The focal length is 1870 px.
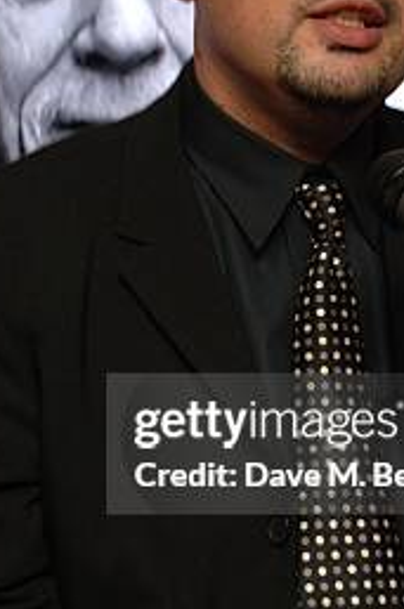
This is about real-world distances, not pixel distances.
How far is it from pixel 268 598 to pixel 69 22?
3.44 feet

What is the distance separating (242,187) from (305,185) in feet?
0.18

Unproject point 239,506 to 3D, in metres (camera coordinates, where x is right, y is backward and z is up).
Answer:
(0.03, -1.49, -0.16)

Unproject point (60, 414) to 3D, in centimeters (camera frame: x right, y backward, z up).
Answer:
(-11, -151, -9)

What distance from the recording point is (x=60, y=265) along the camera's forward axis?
5.11ft

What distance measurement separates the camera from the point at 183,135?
1.65m

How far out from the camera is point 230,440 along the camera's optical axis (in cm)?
151

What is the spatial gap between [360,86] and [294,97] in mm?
58

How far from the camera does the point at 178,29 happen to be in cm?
235

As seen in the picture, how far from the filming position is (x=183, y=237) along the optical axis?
5.10 ft

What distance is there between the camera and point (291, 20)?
1.50m

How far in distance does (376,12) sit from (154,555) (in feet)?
1.54

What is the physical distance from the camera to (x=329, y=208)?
159cm

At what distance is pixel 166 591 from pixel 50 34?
1009 millimetres

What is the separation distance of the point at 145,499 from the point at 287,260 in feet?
0.78

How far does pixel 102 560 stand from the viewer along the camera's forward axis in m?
1.49

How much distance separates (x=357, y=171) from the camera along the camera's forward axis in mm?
1613

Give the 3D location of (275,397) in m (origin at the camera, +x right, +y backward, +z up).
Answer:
(0.06, -1.50, -0.07)
